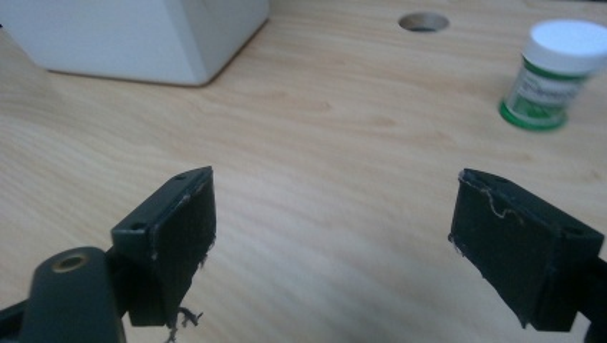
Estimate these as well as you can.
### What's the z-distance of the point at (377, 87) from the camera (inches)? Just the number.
9.8

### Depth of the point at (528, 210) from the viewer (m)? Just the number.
0.071

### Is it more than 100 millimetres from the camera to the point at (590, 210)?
yes

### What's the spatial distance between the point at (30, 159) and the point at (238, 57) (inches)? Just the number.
7.6

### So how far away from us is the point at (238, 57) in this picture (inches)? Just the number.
12.1

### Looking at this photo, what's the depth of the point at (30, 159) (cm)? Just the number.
23.8

